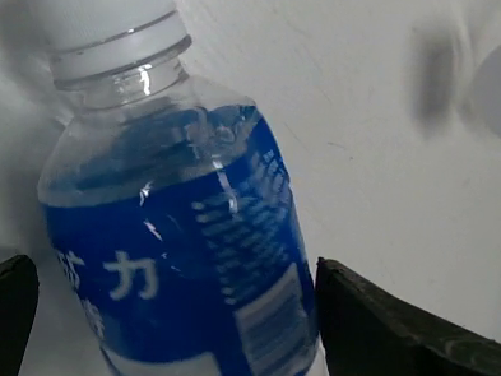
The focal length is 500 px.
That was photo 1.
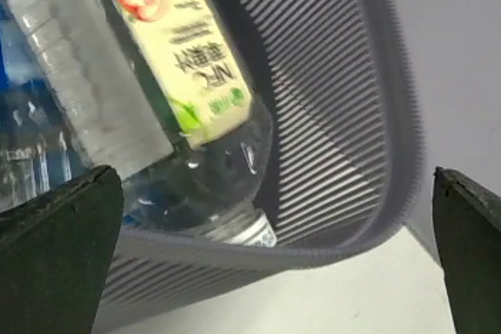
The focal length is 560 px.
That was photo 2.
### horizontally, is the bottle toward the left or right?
left

